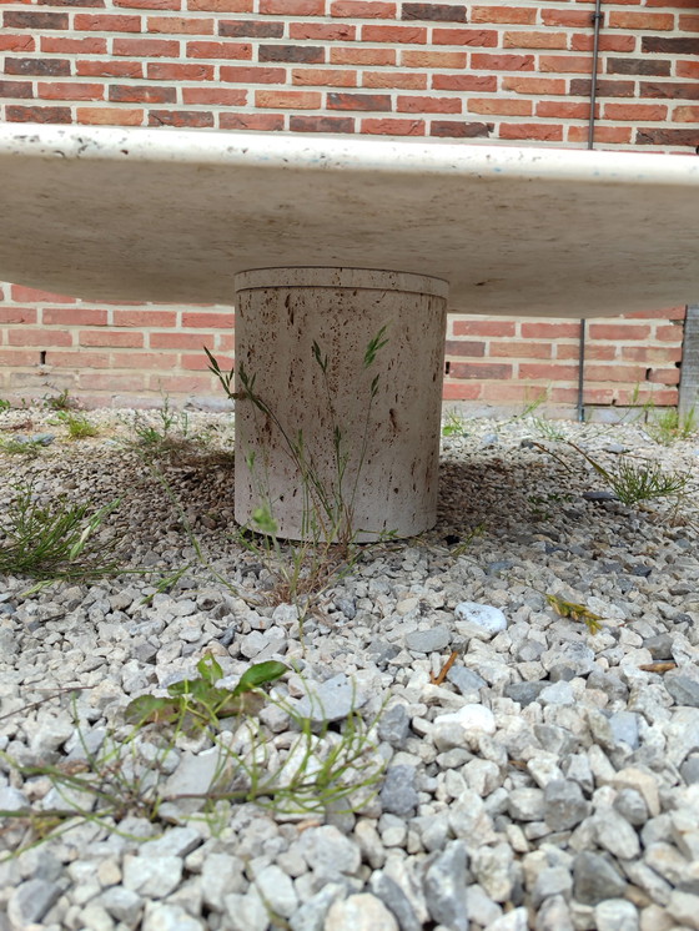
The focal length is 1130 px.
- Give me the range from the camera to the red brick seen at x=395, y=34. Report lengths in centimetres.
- Close to 371 centimetres.
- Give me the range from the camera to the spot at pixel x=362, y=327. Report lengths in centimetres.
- Close to 228 centimetres.
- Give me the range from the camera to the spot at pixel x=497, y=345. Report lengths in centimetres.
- Close to 393 centimetres.
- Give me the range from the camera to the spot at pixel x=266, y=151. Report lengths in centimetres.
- Close to 165 centimetres.
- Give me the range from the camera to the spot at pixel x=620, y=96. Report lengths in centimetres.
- Close to 375 centimetres.
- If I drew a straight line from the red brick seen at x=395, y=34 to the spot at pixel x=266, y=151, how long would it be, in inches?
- About 90 inches apart.
